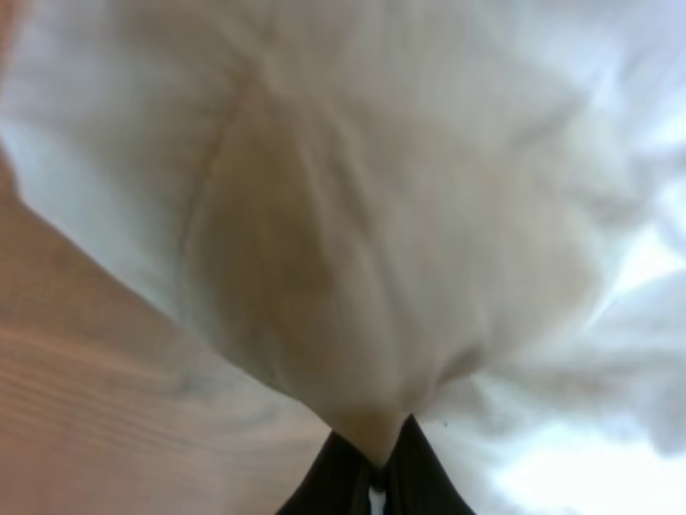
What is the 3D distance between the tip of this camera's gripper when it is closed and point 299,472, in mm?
144

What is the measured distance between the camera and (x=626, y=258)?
0.162m

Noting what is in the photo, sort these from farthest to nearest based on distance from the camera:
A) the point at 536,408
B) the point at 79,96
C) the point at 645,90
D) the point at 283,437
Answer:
the point at 283,437
the point at 536,408
the point at 79,96
the point at 645,90

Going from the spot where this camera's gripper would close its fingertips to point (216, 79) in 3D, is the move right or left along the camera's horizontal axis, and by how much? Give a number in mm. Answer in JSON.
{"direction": "left", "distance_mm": 49}

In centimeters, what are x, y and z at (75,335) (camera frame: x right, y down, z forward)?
(-11.3, 3.3, 20.4)

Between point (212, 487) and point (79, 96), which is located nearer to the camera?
point (79, 96)

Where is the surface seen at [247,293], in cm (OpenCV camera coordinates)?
(-3.7, 1.5, 18.8)

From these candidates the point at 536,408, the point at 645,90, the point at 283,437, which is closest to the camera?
the point at 645,90

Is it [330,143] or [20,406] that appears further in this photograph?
[20,406]

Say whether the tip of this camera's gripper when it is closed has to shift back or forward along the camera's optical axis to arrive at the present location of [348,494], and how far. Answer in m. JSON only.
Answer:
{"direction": "back", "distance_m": 0.035}

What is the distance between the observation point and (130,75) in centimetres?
16.2

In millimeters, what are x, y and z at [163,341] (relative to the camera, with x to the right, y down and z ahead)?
(-75, 35, 201)

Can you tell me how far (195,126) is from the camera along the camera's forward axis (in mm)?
168

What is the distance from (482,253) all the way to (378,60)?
7.7 cm

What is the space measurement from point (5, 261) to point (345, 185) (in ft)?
0.463

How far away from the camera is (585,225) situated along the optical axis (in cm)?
16.1

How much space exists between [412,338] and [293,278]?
0.052m

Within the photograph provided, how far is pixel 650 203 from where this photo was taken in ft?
0.507

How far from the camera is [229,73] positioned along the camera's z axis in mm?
158

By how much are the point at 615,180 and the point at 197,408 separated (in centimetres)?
19.3

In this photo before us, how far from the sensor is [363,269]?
6.88 inches

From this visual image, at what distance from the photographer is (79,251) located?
7.48 inches

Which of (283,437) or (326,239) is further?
(283,437)

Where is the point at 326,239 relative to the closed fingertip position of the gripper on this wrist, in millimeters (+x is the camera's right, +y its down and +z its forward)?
(-13, -41, 79)

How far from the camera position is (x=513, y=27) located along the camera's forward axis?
140 millimetres

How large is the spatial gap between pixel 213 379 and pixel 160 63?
0.126 meters

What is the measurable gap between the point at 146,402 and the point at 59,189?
0.097 meters
